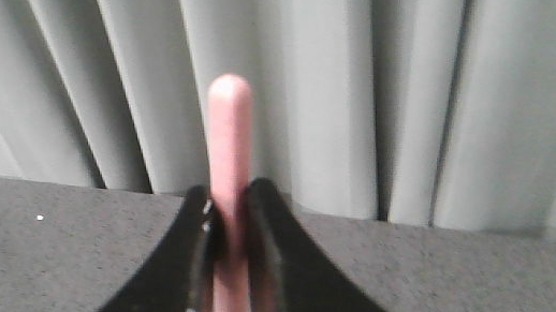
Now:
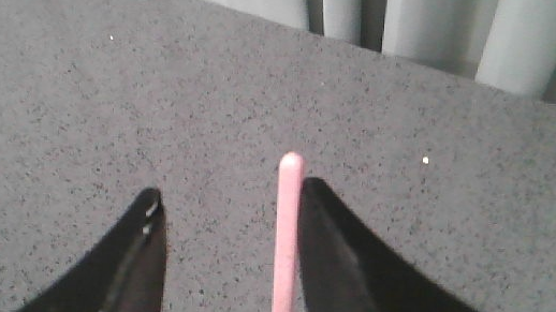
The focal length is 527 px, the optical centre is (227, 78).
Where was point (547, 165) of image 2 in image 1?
hidden
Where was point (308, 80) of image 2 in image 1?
[91, 228]
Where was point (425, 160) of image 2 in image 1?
hidden
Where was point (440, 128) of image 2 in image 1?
hidden
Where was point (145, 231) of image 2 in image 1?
on the gripper
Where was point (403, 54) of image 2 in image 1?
[164, 190]
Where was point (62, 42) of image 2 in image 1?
out of view
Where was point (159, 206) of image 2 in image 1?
on the gripper
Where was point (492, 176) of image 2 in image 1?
hidden
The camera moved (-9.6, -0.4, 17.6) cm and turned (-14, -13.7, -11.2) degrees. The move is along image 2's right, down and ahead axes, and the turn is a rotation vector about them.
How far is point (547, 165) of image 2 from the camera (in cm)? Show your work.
In image 1: hidden, so can't triangulate
Depth ≈ 39.2 cm
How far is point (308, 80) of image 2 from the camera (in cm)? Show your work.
In image 1: (91, 228)
Lens distortion: small
Without the rotation = (91, 228) rotated by (14, 13.7, 11.2) degrees = (210, 78)
Shift in x = 210 − 308 = -98 px
Pixels from centre = 210 − 227 = -17 px
Depth = (focal length × move right − pixels from centre × move ahead) / shift = (527 × (-9.6) − (-17) × 17.6) / (-98) = (-5059.2 − (-299.2)) / (-98) = -4760 / (-98) = 48.6 cm
